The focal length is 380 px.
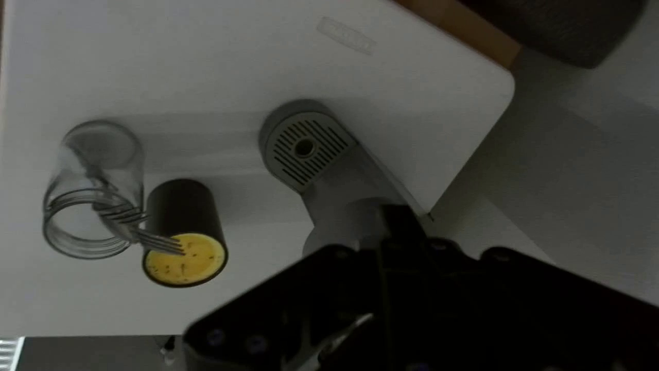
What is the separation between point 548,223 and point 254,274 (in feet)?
1.810

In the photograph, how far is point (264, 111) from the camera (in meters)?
0.458

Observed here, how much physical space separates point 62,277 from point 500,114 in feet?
2.221

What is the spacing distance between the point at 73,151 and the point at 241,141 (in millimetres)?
177

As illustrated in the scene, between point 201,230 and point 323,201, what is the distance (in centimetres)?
14.2

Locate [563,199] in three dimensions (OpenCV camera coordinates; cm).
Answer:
(43.1, 2.2, 69.9)

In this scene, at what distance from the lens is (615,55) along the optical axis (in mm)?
670

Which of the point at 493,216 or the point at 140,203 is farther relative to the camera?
the point at 493,216

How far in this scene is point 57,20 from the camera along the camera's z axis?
0.336 metres

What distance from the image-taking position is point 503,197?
2.608 feet

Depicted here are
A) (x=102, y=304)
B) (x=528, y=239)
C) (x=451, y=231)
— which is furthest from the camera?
(x=451, y=231)

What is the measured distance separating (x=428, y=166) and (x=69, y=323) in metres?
0.602

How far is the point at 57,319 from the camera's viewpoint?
1.808ft

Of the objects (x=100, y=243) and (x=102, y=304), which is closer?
(x=100, y=243)

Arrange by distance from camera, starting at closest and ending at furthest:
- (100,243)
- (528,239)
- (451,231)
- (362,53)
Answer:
(100,243) → (362,53) → (528,239) → (451,231)

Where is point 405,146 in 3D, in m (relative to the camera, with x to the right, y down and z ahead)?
(0.114, -0.063, 0.574)

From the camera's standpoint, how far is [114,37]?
0.358m

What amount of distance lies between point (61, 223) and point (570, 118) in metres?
0.806

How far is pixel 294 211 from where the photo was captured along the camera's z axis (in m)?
0.588

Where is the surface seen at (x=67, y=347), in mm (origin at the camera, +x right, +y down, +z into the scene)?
(-630, 382, 905)

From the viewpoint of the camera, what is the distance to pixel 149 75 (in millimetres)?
388

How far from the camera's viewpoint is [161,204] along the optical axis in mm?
436
